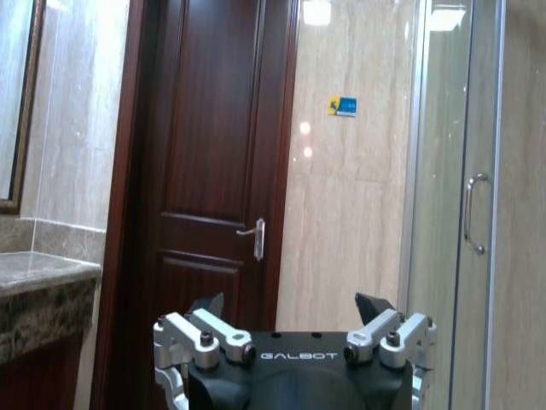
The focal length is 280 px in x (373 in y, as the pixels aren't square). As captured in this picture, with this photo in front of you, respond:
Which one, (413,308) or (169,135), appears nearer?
(413,308)

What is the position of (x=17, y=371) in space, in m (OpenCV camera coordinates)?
(-0.927, 0.435, 0.986)

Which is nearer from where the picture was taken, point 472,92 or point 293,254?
point 472,92

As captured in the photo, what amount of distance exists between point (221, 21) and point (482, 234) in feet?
4.312

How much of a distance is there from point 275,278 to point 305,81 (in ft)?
2.194

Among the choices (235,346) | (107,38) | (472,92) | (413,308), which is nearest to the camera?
(235,346)

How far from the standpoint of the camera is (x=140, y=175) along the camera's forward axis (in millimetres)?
1391

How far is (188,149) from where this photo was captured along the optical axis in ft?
4.547

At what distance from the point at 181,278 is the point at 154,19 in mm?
996

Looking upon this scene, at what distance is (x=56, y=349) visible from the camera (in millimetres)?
1142

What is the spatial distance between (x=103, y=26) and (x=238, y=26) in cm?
67.4

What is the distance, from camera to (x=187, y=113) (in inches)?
55.02

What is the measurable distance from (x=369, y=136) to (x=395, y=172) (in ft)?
0.520

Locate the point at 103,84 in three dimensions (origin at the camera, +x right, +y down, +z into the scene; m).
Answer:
(-0.856, -0.459, 1.360)

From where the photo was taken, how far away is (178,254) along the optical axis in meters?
1.356

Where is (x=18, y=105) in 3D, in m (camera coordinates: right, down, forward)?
(-1.262, -0.378, 1.346)

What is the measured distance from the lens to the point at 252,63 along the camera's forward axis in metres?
1.380

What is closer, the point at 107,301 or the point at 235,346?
the point at 235,346

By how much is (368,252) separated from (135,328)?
1.138m

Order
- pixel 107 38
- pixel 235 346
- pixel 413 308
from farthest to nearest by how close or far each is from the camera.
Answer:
pixel 107 38 > pixel 413 308 > pixel 235 346

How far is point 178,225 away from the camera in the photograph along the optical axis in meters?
1.365

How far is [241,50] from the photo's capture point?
4.559 feet

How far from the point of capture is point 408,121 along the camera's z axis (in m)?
1.197
